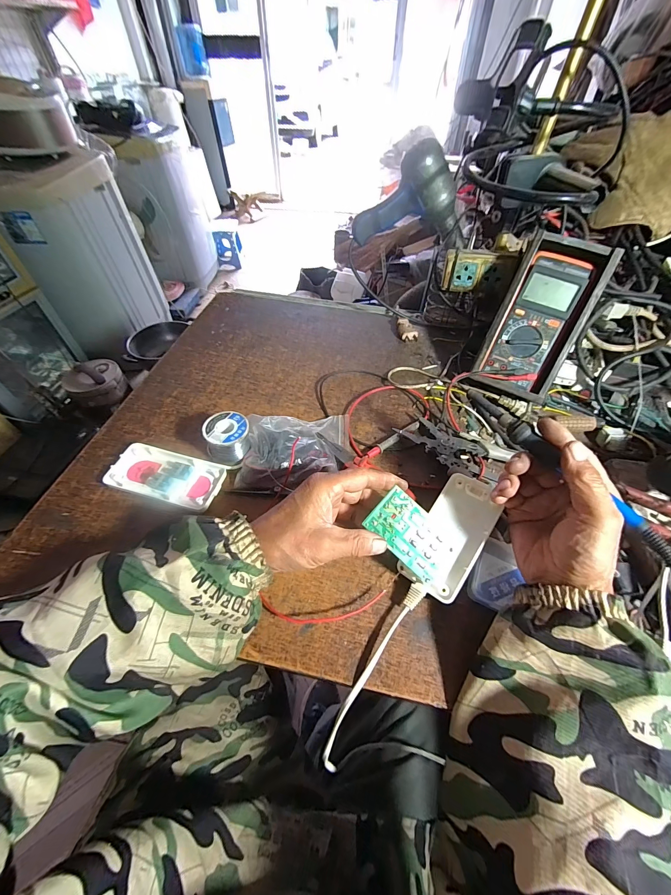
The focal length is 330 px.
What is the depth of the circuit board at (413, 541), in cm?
31.3
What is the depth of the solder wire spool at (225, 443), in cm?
40.2
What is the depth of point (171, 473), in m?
0.374
